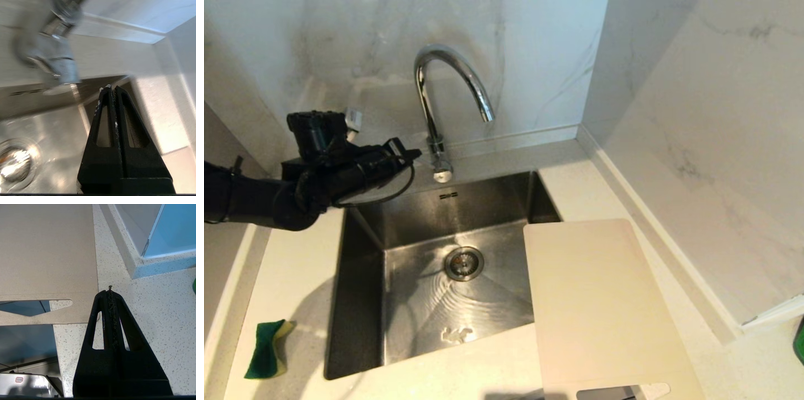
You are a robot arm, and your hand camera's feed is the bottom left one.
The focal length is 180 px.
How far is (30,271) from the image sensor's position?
35.3 cm

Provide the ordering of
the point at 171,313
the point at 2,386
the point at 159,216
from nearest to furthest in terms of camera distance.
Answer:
the point at 159,216 → the point at 171,313 → the point at 2,386

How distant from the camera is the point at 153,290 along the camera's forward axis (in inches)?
13.97

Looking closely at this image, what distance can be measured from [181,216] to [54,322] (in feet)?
0.868

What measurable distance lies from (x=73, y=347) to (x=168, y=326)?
0.571ft

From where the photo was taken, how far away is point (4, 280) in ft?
1.114

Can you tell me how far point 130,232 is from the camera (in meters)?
0.345

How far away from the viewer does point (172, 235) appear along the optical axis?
0.979 feet

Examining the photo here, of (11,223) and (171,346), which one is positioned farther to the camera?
(11,223)

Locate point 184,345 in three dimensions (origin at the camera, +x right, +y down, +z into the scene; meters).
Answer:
(0.150, 0.075, 0.306)

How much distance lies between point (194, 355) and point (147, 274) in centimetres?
17.0

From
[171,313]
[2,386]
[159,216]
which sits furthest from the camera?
[2,386]

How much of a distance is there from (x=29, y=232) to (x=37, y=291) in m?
0.163

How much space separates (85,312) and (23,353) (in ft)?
1.983

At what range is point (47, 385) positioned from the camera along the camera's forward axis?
0.825 metres

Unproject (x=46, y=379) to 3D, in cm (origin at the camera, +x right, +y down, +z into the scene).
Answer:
(-25.2, 37.8, 83.8)

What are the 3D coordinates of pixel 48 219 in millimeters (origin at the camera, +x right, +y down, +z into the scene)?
(-120, -200, 421)

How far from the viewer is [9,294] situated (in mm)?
328

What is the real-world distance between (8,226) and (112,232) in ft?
0.799

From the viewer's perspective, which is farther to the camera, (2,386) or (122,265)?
(2,386)

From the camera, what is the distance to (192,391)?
0.885ft

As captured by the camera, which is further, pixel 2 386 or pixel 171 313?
pixel 2 386

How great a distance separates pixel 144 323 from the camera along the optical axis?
321 millimetres
